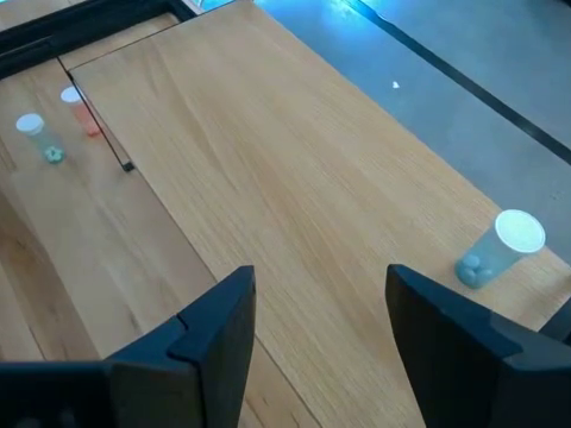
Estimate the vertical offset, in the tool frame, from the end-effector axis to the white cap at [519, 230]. It's 24 mm down.
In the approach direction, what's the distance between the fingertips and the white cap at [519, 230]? The white cap at [519, 230]: 93 mm.
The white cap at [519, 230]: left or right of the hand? Hmm, right.
